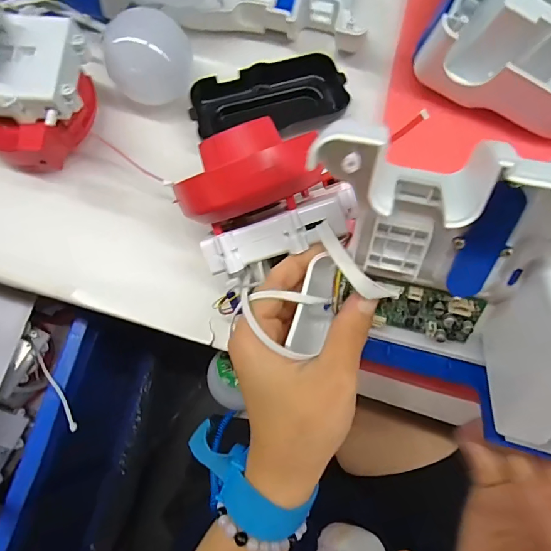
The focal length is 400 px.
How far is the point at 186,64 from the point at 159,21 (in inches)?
1.17

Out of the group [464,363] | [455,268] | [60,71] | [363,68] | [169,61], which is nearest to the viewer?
[455,268]

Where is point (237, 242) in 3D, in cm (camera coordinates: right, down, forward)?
(-2.1, -1.8, 21.6)

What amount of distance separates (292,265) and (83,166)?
189 mm

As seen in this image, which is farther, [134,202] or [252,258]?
[134,202]

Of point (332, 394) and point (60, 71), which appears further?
point (60, 71)

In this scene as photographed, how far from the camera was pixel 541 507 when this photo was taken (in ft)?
0.663

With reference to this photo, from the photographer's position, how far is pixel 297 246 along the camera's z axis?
8.12 inches

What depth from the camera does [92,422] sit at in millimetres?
623

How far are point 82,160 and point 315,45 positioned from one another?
201 millimetres

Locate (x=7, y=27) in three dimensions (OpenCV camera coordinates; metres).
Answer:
(-0.160, -0.148, 0.239)

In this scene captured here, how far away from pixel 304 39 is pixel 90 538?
2.517ft

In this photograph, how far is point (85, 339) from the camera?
445 millimetres

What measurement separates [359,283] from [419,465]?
0.269m

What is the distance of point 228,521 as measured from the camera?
191 millimetres

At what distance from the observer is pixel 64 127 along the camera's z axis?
10.55 inches

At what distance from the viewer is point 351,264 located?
0.614ft

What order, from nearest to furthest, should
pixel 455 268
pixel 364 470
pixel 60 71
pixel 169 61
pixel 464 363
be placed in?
pixel 455 268
pixel 464 363
pixel 60 71
pixel 169 61
pixel 364 470

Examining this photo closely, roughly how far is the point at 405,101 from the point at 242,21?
0.139 m

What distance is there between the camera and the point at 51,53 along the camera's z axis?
238 millimetres

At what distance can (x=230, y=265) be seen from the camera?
0.716ft

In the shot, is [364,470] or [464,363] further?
[364,470]

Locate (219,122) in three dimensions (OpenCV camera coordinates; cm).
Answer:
(-4.1, -11.4, 29.8)
